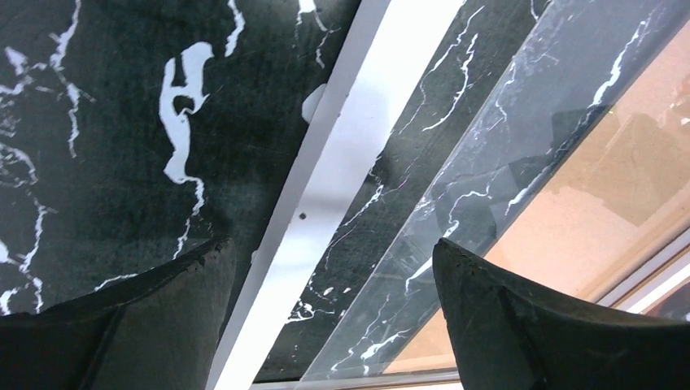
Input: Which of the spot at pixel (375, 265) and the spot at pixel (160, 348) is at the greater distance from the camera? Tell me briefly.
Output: the spot at pixel (375, 265)
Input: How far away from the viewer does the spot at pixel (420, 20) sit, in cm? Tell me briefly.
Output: Roughly 10 cm.
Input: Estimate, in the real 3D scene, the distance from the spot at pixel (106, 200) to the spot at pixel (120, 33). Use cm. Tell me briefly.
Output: About 6 cm, straight-line.
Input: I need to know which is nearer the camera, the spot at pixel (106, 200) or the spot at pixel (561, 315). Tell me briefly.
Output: Looks like the spot at pixel (561, 315).
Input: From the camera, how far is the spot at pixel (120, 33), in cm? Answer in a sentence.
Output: Its depth is about 10 cm.
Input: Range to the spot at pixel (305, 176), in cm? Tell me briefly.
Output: 12 cm from the camera.
